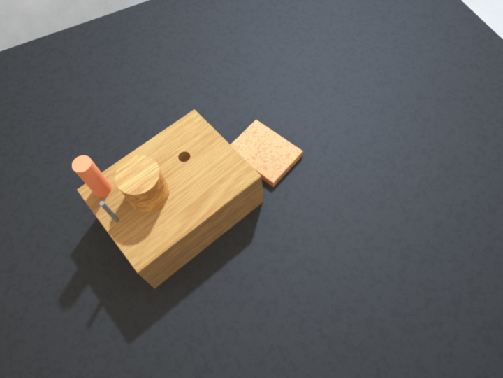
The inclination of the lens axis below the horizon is 63 deg.
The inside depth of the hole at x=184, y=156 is 1.0 centimeters.
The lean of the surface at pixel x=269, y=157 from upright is 90 deg.
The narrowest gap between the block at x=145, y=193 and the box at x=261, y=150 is 1.0 centimeters.
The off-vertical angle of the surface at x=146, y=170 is 90 deg.
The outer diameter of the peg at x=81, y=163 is 1.8 centimeters.
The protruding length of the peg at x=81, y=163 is 5.3 centimeters.
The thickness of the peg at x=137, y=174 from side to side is 4.3 centimeters.
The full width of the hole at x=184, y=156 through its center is 1.3 centimeters.
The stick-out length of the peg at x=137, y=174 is 4.0 centimeters.
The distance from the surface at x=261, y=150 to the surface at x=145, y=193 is 17.2 centimeters.
